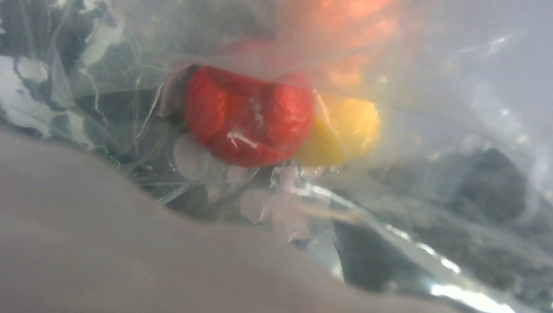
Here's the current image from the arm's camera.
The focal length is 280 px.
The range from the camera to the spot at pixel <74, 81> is 9.8 centimetres.
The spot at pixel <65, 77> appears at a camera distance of 9.5 centimetres.
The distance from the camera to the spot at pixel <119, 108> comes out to 11.5 centimetres.
